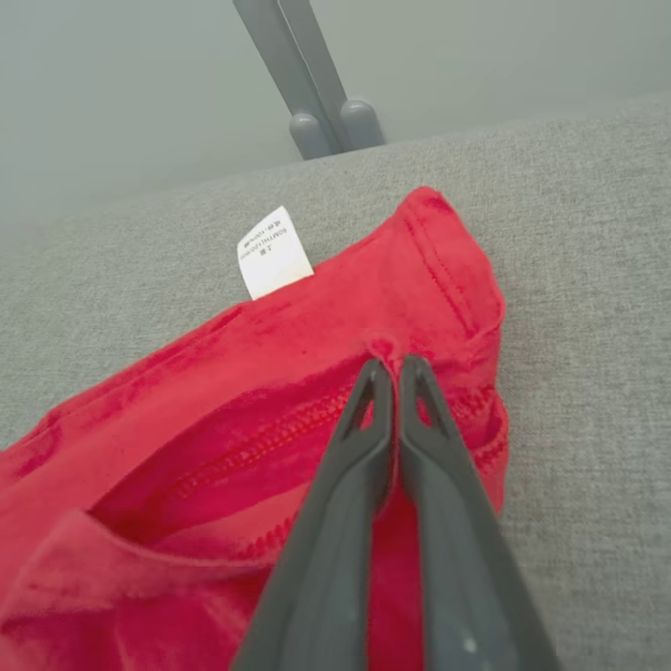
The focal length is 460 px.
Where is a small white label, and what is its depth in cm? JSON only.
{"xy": [271, 257], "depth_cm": 18.0}
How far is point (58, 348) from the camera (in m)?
0.222
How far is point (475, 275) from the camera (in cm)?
15.1
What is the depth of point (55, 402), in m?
0.199
